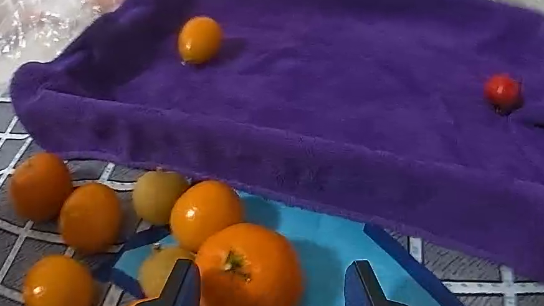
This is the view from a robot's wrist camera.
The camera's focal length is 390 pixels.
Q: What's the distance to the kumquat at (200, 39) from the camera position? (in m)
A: ~0.257 meters
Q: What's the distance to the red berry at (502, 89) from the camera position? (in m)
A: ~0.190 meters
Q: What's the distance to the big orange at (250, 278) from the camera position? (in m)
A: ~0.124 meters
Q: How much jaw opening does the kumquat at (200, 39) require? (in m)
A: ~0.032 meters
